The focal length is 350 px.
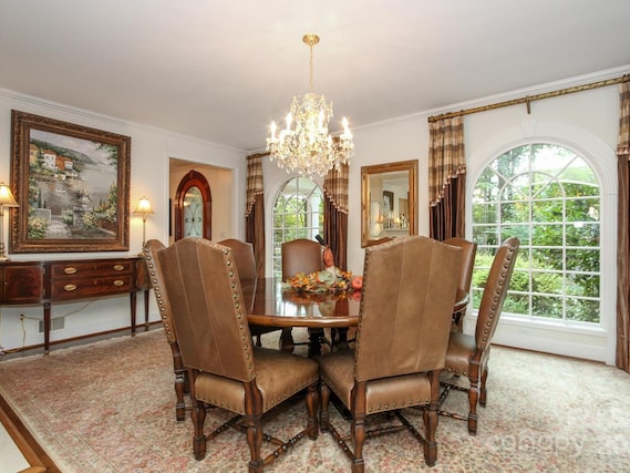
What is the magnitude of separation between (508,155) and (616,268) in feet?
4.59

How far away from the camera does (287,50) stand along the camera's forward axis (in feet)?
8.75

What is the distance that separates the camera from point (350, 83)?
323 cm

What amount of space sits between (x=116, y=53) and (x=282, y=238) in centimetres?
332

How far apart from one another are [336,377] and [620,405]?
1998 millimetres

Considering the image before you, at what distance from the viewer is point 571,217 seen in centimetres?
322

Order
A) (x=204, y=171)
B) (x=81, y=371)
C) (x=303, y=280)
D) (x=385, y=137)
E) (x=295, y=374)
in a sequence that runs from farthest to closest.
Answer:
(x=204, y=171)
(x=385, y=137)
(x=81, y=371)
(x=303, y=280)
(x=295, y=374)

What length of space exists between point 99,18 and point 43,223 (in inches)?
94.0

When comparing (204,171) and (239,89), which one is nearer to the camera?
(239,89)

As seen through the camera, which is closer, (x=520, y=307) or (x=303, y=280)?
(x=303, y=280)

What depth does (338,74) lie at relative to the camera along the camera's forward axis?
3061 millimetres

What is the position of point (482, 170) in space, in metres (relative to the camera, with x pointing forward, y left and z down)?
(3.65, -1.77, -0.70)

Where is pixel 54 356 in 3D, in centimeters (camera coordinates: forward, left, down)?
(341, 244, 112)

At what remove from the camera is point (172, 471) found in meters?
1.67

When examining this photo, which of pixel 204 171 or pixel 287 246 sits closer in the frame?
pixel 287 246

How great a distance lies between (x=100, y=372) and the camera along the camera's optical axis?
9.63 ft

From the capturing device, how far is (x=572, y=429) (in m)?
1.95

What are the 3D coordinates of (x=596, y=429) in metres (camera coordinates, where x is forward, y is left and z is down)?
(1.95, -1.61, 1.10)

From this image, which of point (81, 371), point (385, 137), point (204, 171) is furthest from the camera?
point (204, 171)

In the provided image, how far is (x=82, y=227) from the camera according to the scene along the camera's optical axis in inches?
159

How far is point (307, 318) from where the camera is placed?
1.66m

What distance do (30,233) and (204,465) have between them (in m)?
3.26

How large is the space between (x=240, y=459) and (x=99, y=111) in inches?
156
